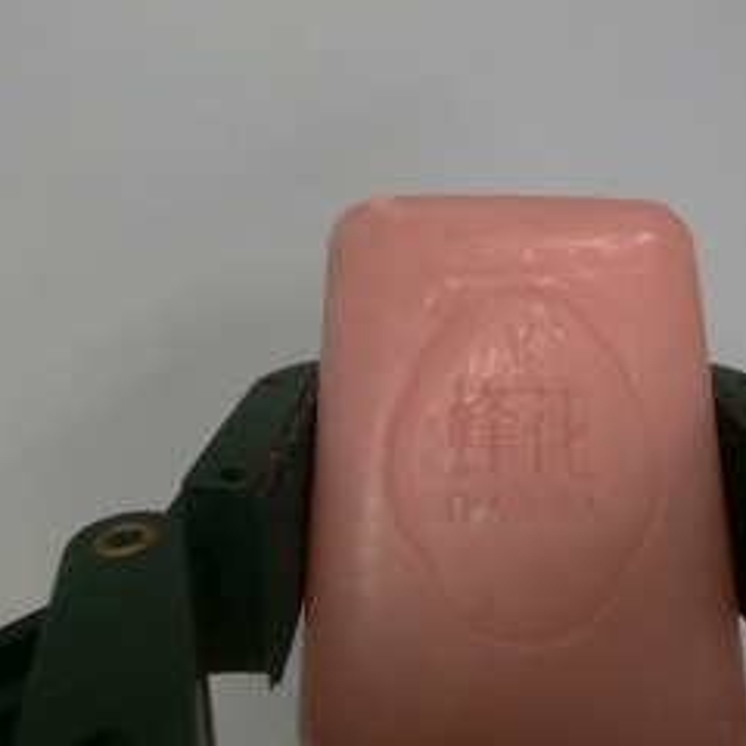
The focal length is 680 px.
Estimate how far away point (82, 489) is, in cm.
16.3
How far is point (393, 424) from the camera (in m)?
0.080
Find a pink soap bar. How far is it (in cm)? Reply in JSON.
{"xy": [520, 613], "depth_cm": 7.4}
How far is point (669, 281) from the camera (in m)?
0.086
